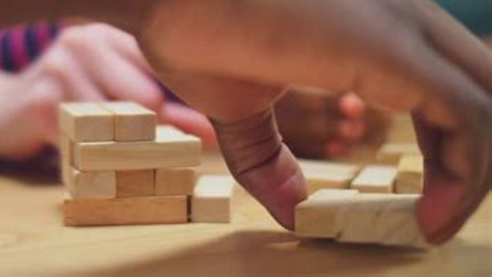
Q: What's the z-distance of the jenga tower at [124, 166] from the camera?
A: 45.5 centimeters
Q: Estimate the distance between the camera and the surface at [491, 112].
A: 38.1 centimeters
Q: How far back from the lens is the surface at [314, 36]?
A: 36.6 centimeters
